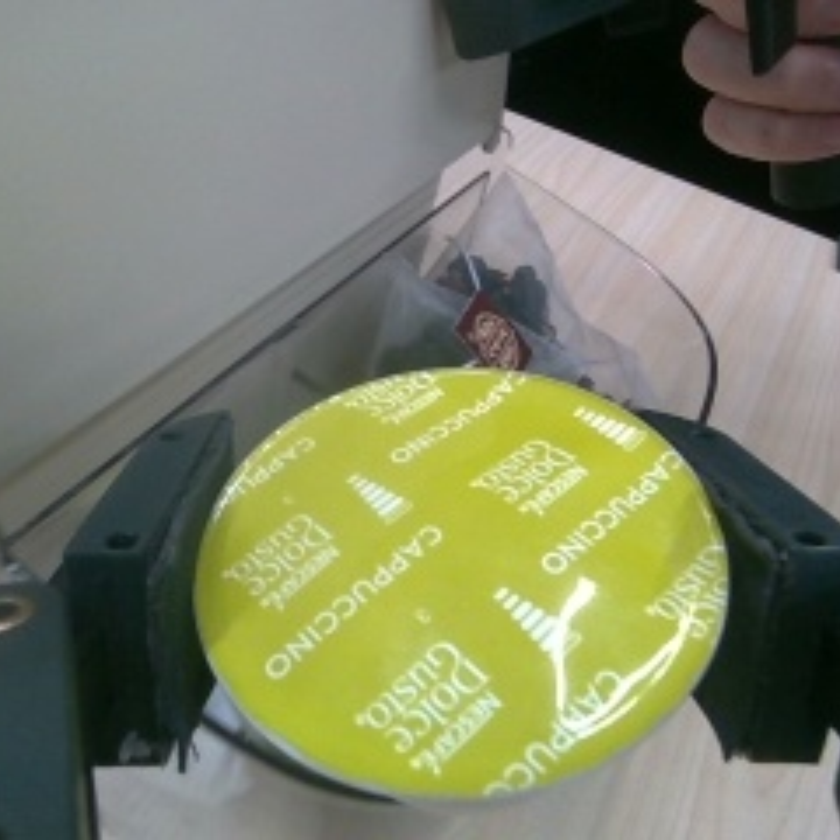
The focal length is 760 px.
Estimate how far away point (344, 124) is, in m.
0.142
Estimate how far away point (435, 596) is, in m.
0.073
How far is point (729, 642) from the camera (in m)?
0.077
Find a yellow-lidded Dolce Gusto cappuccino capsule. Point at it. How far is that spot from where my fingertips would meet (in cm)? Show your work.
Where the fingertips would meet: at (422, 470), depth ≈ 11.4 cm
Yellow-lidded Dolce Gusto cappuccino capsule: at (463, 565), depth ≈ 7.5 cm
Forward = object depth - fingertip depth = 7.5 - 11.4 = -3.9 cm
Right of the fingertips ≈ 0.1 cm
Down from the fingertips ≈ 0.7 cm
Straight-line distance = √(forward² + right² + down²) = √((-3.9)² + 0.1² + 0.7²) = 4.0 cm
